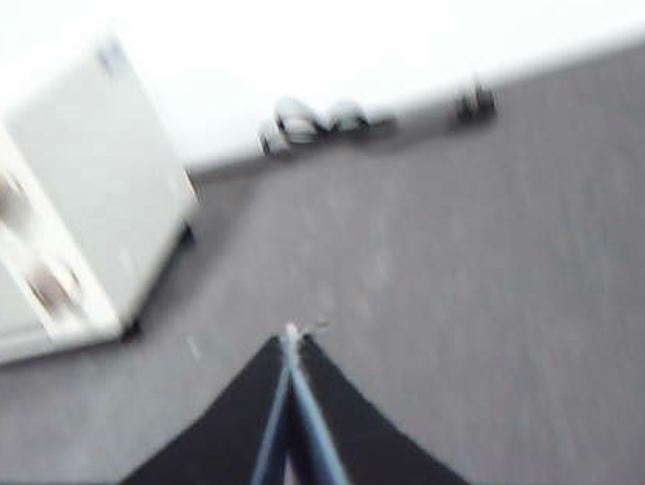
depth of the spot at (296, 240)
23.9 in
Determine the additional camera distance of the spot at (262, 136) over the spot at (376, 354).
15.1 in
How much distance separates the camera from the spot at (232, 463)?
3.3 in
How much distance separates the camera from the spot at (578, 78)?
27.2 in
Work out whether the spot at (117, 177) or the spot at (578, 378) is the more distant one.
the spot at (117, 177)
